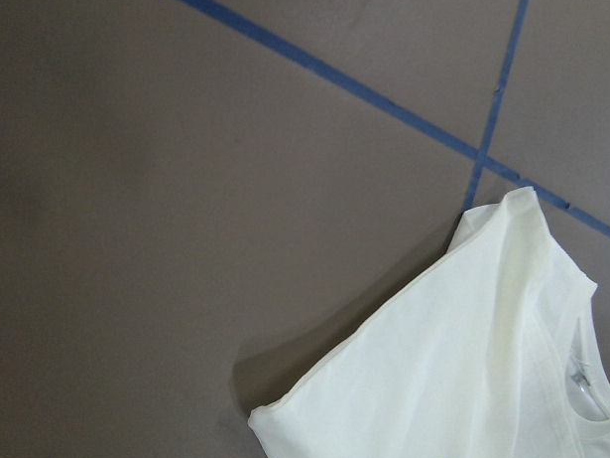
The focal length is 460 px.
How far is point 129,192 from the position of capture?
257mm

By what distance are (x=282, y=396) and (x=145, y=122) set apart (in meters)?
0.20

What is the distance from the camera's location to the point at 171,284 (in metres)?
0.27

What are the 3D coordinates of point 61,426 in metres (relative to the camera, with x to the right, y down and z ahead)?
(-0.133, 0.108, 0.250)

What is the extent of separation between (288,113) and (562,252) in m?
0.29

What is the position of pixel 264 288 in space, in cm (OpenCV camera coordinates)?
(-2.7, 3.9, 30.1)

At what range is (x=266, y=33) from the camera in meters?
0.29

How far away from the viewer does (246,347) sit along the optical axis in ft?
0.98

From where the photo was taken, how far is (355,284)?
33.4 cm

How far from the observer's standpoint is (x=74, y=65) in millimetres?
239

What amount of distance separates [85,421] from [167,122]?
17.4 centimetres

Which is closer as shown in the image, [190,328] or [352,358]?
[190,328]

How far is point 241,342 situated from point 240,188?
98mm

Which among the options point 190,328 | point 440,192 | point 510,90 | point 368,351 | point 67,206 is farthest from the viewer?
point 510,90

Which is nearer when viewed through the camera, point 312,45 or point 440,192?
point 312,45

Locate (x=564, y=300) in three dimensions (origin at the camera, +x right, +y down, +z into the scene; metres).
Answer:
(0.242, 0.067, 0.430)

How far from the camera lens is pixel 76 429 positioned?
9.98 inches

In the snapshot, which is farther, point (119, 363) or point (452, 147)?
point (452, 147)

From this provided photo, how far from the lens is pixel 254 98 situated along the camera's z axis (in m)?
0.29

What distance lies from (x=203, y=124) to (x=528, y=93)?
0.957ft

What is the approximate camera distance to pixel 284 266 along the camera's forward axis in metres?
0.31

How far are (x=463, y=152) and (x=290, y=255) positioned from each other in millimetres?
171

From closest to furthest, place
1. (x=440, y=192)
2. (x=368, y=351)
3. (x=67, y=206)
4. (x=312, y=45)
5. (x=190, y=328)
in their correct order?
(x=67, y=206)
(x=190, y=328)
(x=312, y=45)
(x=368, y=351)
(x=440, y=192)
